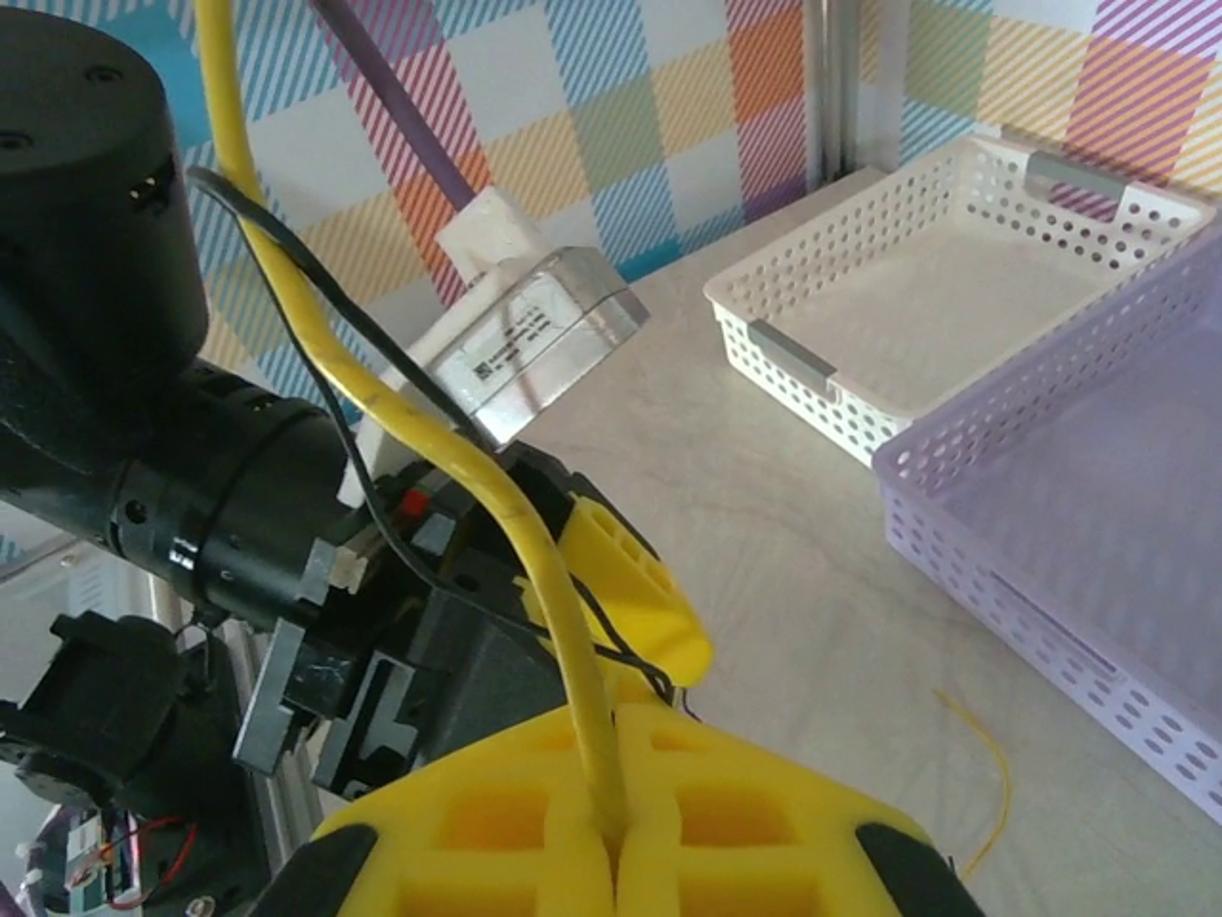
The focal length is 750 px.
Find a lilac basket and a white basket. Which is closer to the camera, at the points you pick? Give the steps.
Lilac basket: pixel (1054, 495), depth ≈ 47.9 cm
White basket: pixel (892, 300), depth ≈ 63.7 cm
Depths: 47.9 < 63.7
Answer: lilac basket
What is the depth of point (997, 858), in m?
0.36
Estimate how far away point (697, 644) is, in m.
0.23
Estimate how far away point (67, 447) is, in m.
0.17
